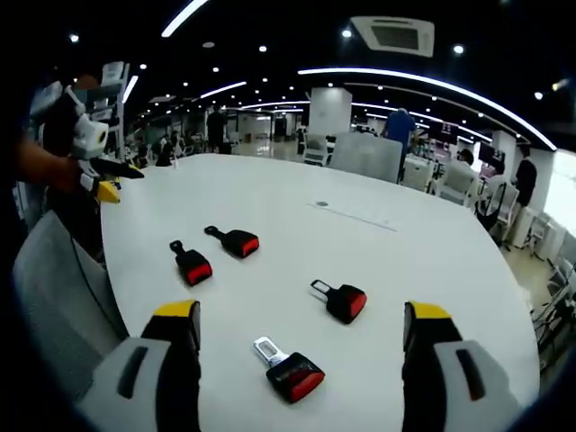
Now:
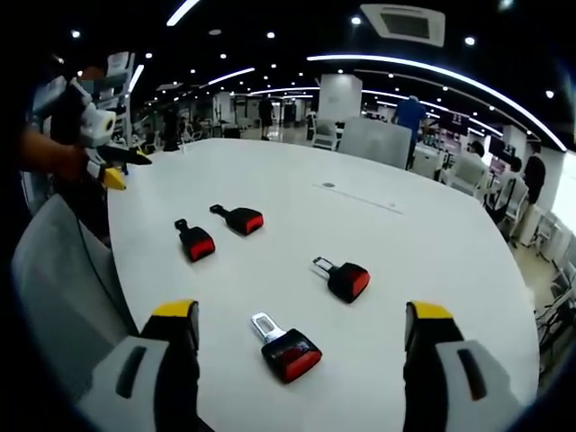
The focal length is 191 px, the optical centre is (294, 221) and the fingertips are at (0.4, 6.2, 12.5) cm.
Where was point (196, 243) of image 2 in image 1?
[193, 267]
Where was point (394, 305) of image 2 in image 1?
[391, 322]
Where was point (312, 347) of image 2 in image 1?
[315, 369]
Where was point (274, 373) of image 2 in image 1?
[280, 394]
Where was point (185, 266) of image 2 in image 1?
[183, 290]
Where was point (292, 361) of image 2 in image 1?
[296, 383]
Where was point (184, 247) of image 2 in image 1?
[181, 270]
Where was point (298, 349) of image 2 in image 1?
[302, 371]
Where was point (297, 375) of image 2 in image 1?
[302, 396]
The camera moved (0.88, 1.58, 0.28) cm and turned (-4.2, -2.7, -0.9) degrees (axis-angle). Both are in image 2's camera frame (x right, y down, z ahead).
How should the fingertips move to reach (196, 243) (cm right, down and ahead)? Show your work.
Match in image 1: (193, 267)
Lens distortion: too large to triangulate
Estimated depth ≈ 27.9 cm
Right of the camera ≈ -16.0 cm
Down from the camera ≈ 3.5 cm
Offset = (right, down, depth) - fingertips = (-16.0, 3.5, 27.9) - (0.4, 6.2, 12.5) = (-16.4, -2.7, 15.4) cm
Between the fingers? no
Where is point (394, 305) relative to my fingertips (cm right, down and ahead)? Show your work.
Match in image 1: (391, 322)
Lens distortion: too large to triangulate
Estimated depth ≈ 22.6 cm
Right of the camera ≈ 14.2 cm
Down from the camera ≈ 12.0 cm
Offset = (right, down, depth) - fingertips = (14.2, 12.0, 22.6) - (0.4, 6.2, 12.5) = (13.8, 5.8, 10.1) cm
Between the fingers? no
